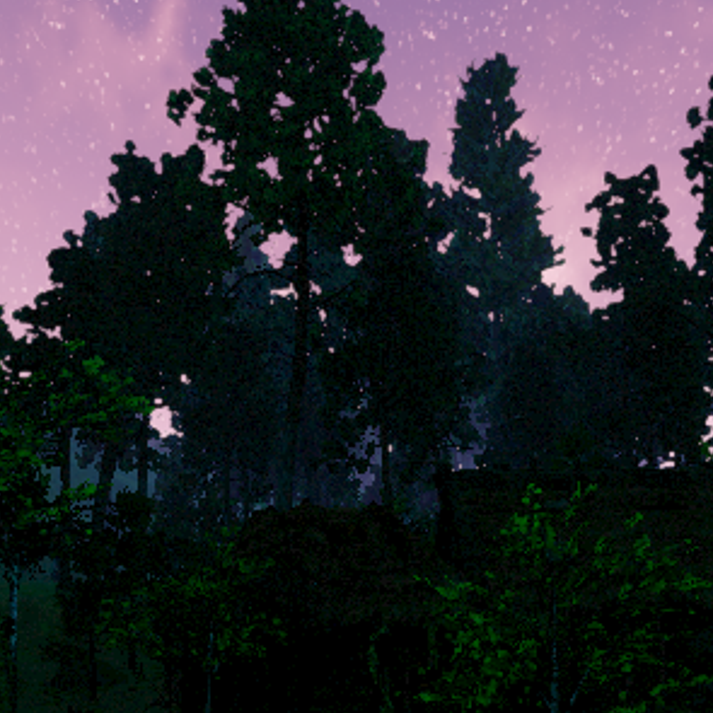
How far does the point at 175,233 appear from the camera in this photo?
67.8 metres

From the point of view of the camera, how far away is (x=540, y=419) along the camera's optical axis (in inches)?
2595

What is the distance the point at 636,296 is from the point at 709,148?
14510 millimetres

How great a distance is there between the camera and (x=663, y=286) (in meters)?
61.4

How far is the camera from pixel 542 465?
66.3 meters

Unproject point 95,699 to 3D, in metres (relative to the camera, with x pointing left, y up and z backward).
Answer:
(10.16, -13.53, -29.73)

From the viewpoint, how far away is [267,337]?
7753cm

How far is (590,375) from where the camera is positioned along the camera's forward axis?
7197 centimetres

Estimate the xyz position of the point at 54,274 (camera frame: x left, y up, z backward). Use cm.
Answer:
(2137, 538, -5985)

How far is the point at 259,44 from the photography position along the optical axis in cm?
6255

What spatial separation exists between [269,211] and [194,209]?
8.59 m

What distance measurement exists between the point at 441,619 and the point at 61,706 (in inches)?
904

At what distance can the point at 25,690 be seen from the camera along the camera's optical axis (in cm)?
3093

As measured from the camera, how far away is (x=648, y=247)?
66.5 metres

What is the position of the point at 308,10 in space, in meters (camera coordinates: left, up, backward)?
(3.16, 25.41, -63.92)
